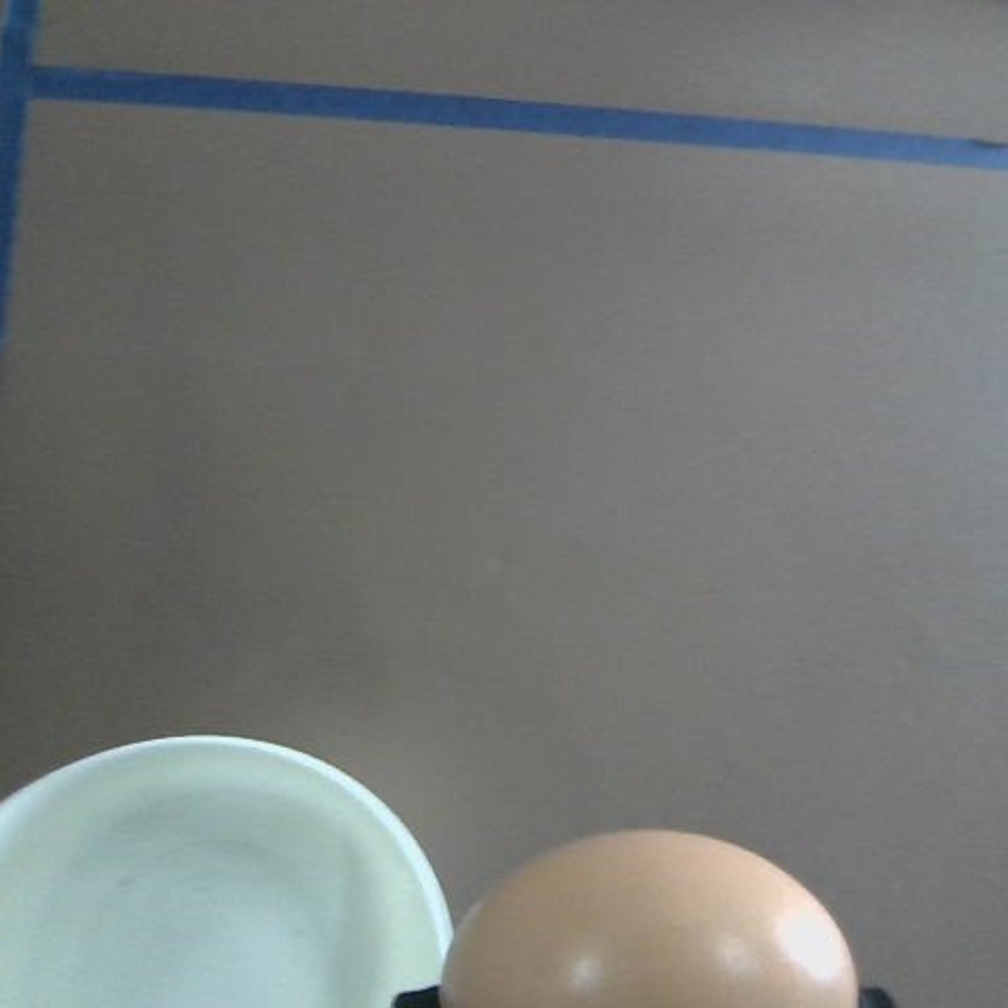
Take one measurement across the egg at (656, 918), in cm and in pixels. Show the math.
Real span ≈ 5.6 cm
Edge pixels: (465, 918), (832, 918)
Span in pixels = 832 - 465 = 367 px
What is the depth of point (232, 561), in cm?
26.8
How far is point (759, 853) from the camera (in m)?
0.284
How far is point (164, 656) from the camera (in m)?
0.262
